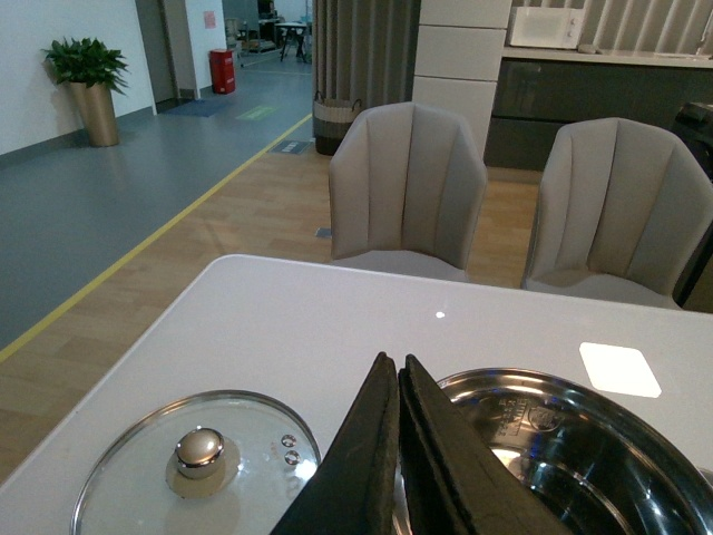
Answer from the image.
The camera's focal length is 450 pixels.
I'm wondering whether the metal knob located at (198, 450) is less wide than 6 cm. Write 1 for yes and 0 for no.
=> 1
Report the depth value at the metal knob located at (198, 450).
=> 41.6 cm.
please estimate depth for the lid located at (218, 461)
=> 42.5 cm.
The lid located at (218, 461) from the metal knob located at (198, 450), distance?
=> 2.4 cm.
